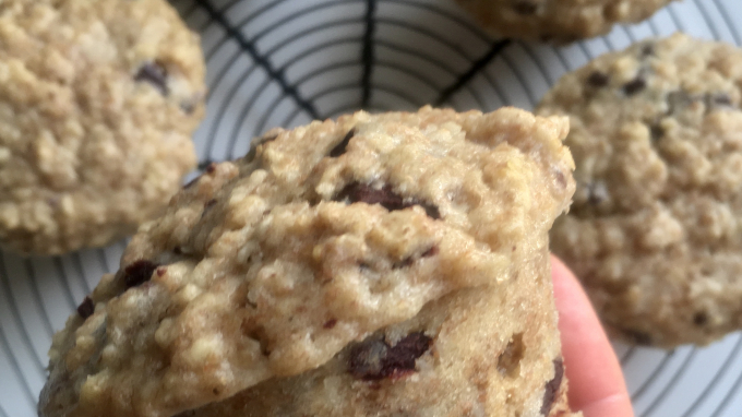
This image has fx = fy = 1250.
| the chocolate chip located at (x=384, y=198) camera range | 14 centimeters |
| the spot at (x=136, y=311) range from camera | 15 centimeters |
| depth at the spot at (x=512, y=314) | 16 centimeters |
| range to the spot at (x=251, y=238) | 15 centimeters |
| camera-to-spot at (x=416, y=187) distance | 14 centimeters |
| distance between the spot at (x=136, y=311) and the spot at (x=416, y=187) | 4 centimeters |
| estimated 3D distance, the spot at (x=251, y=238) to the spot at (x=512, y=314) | 3 centimeters |
